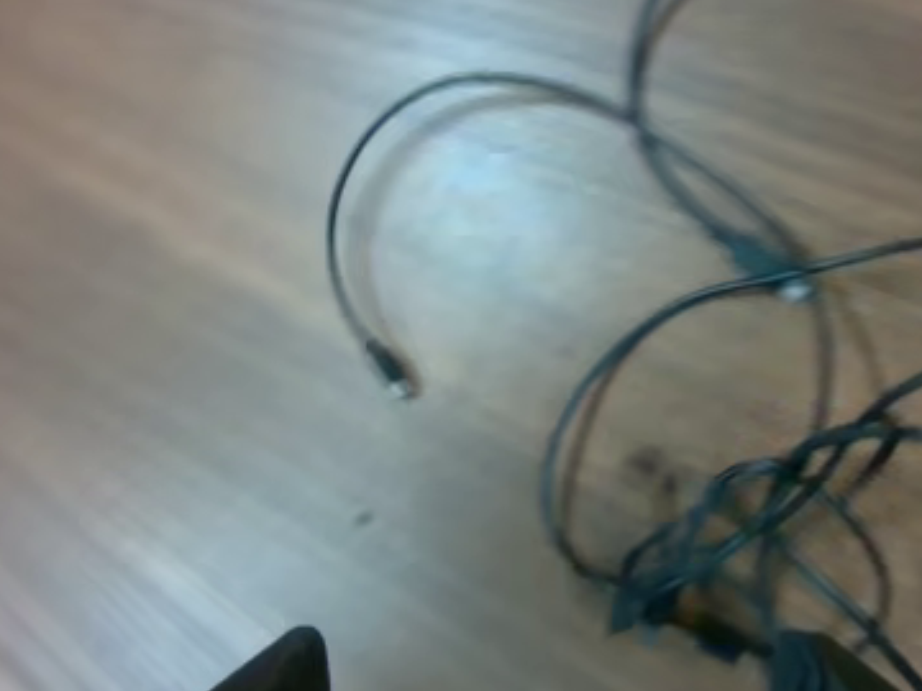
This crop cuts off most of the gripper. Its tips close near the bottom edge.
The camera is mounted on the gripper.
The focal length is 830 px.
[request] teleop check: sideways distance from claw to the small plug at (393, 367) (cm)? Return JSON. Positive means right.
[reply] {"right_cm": -7.5}
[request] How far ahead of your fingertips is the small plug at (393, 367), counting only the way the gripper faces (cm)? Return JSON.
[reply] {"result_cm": 25.4}
